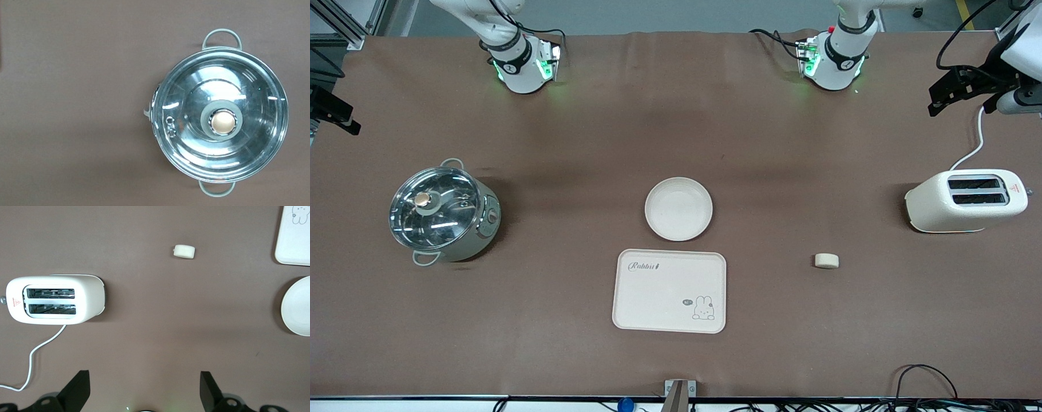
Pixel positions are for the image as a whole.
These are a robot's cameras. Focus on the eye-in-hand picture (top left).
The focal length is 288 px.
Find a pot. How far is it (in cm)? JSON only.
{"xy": [220, 119], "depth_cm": 46.3}
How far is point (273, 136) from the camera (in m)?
0.54
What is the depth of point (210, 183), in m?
0.66
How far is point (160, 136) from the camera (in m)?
0.54
